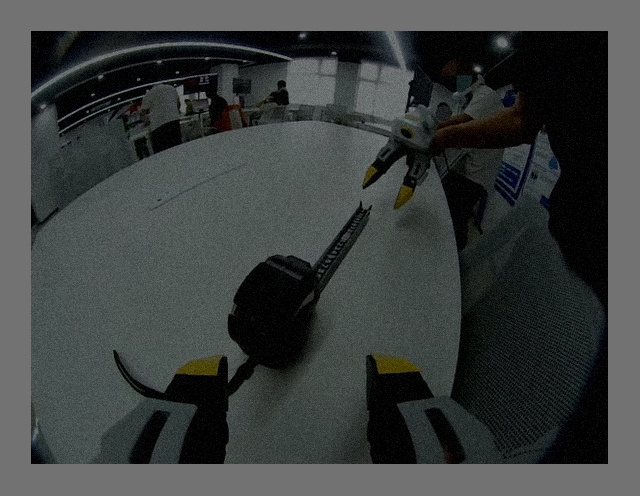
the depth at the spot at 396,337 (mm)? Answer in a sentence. That's 202 millimeters.
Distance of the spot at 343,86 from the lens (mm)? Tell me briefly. 3999 millimeters.
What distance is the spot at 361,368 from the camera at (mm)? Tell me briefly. Maybe 173 millimeters.
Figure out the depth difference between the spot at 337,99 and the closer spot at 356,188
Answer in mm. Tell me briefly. Something like 3817 millimeters.
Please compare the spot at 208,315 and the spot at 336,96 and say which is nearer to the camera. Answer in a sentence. The closer one is the spot at 208,315.
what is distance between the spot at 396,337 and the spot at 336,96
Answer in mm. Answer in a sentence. It's about 5693 millimeters.
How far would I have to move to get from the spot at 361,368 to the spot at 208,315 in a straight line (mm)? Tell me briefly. Somewhere around 172 millimeters.
